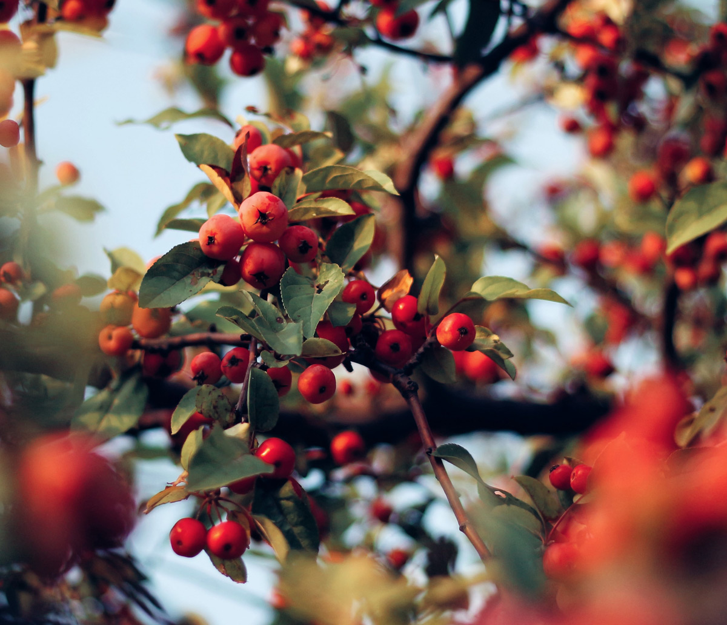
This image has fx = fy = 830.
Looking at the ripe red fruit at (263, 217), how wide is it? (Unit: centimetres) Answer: About 1.3 centimetres.
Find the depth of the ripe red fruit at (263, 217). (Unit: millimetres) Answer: It's about 232 millimetres away.
